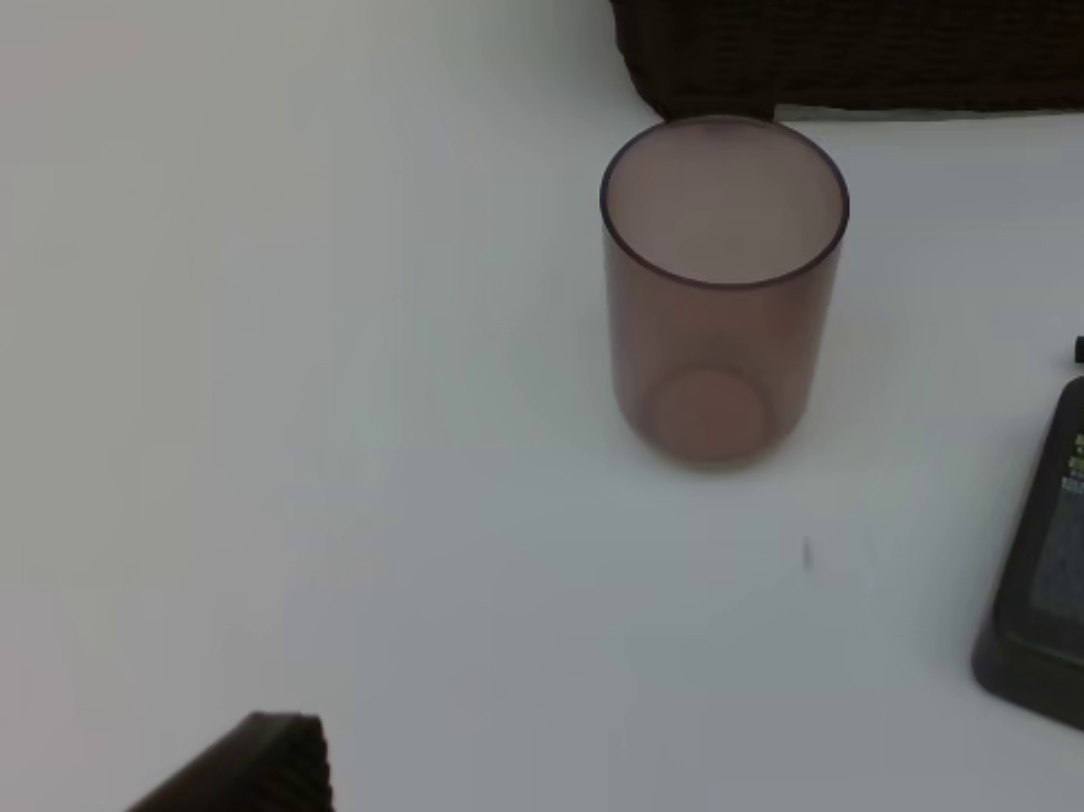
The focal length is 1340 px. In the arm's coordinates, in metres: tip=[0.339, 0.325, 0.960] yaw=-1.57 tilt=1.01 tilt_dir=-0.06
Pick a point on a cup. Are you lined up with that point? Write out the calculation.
Cup: pixel (724, 211)
Where the gripper would land if lowered straight down: below the image
Offset right in the image ≈ 0.016 m
Offset up in the image ≈ 0.242 m
Image right, in the arm's axes = (cos(yaw), sin(yaw)) = (cos(-1.57), sin(-1.57)) = (0.001, -1.000)
Image up, in the arm's axes = (-sin(yaw), cos(yaw)) = (1.000, 0.001)
Move = offset right × image right + offset up × image up = 0.016 × (0.001, -1.000) + 0.242 × (1.000, 0.001) = (0.242, -0.016) m
New position = tip + move = (0.339, 0.325) + (0.242, -0.016) = (0.581, 0.309) m
Distance to move = √(0.242² + (-0.016)²) = 0.243 m
Lined up (within 0.02 m)? 0.243 ≥ 0.02, so no
